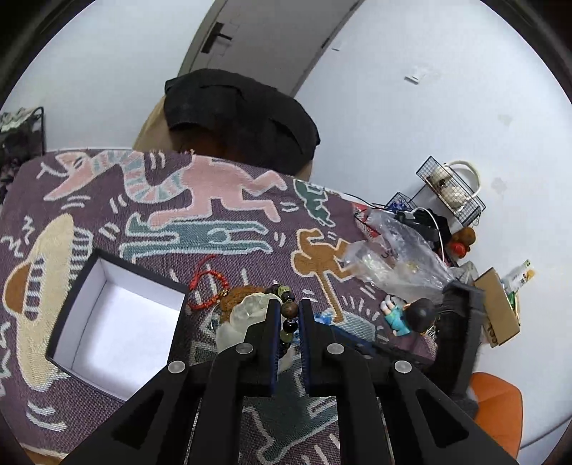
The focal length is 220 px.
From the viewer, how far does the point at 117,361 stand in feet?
0.463

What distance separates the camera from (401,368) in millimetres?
64

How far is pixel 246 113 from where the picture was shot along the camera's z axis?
502 millimetres

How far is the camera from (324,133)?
3.978 feet

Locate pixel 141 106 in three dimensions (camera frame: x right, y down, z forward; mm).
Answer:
(-985, -956, 1003)

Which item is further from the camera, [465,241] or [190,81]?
[465,241]

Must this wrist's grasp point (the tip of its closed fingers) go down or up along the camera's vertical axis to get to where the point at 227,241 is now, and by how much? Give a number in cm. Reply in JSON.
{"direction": "up", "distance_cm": 4.6}

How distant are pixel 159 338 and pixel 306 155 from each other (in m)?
0.579

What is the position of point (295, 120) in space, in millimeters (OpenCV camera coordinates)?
(23, -369, 559)

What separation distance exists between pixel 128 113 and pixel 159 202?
1.408 metres

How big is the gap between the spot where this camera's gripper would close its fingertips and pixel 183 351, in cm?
13.9

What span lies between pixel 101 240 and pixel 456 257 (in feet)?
3.020

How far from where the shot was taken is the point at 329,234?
17.97 inches

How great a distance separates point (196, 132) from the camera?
465 mm

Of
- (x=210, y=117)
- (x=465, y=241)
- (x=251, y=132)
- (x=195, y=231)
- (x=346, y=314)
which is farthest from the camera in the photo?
(x=465, y=241)

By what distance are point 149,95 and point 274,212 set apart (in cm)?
140.8

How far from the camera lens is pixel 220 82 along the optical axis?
0.433m

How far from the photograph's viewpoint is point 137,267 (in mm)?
165

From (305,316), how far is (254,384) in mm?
46

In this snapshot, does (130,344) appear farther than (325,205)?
No

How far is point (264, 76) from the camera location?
1.207 metres

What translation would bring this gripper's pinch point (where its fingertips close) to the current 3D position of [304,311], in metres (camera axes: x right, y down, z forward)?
(0.008, -0.003, -0.023)

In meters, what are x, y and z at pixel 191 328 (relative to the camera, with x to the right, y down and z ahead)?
(-0.103, 0.085, 0.208)

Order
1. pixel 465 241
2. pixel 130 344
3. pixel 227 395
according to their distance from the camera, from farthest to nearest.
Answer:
pixel 465 241 → pixel 130 344 → pixel 227 395

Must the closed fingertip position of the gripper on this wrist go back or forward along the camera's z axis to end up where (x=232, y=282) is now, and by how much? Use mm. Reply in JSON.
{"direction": "forward", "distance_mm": 142}

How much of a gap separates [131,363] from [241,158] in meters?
0.548
